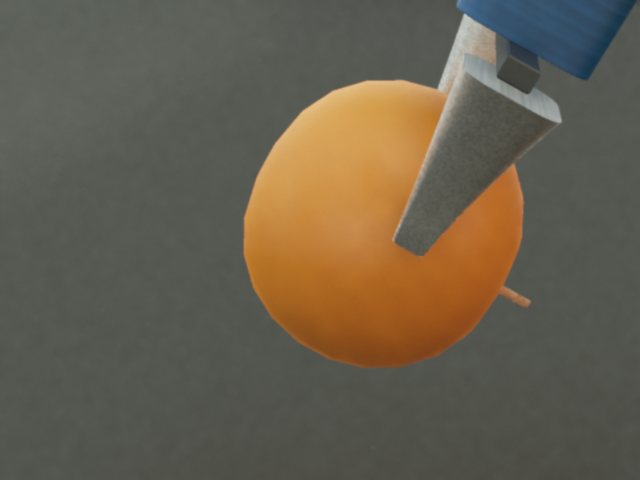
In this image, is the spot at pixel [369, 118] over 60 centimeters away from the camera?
No
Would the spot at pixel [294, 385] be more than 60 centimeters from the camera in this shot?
No
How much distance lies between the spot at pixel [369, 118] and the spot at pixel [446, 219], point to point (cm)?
4.0
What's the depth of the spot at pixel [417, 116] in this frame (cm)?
33.1
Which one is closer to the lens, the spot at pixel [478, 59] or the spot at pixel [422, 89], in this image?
spot at pixel [478, 59]
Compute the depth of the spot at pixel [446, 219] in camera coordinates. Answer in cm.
30.6
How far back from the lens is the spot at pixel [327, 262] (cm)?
32.3
